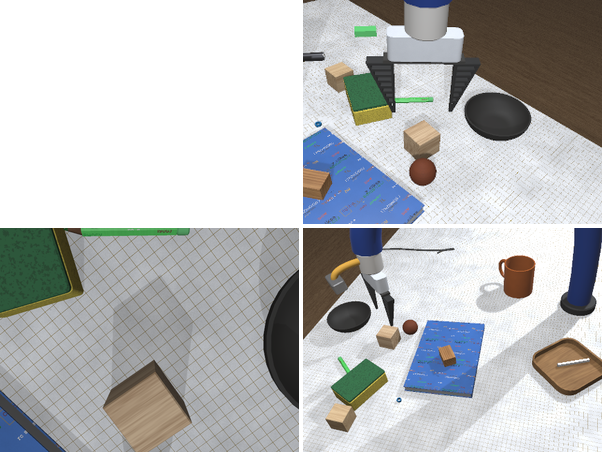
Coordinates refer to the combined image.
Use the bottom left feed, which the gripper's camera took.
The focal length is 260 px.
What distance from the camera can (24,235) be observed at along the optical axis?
15.8 cm

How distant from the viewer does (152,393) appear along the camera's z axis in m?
0.167

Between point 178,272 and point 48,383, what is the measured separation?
13.2cm

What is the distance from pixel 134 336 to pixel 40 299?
0.239 ft

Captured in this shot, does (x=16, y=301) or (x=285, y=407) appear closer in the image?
(x=16, y=301)

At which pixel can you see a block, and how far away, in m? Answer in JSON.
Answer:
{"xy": [146, 409], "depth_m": 0.168}

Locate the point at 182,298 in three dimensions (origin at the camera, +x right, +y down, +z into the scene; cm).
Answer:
(2.5, -3.1, 20.0)

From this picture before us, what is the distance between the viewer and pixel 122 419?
6.63 inches

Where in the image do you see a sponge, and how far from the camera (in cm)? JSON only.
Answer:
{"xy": [35, 269], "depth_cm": 16.0}

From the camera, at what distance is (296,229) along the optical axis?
0.639 feet

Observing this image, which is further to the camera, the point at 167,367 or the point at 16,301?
the point at 167,367

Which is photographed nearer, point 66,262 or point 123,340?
point 66,262

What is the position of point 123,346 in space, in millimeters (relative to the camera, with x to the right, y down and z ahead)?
(-20, 5, 205)

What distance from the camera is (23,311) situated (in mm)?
196

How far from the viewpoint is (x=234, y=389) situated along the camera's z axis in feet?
0.686

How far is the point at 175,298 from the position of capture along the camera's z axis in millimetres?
200

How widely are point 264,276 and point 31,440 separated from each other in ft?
0.699

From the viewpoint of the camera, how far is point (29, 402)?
210 millimetres

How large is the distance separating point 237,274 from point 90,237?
0.113 meters
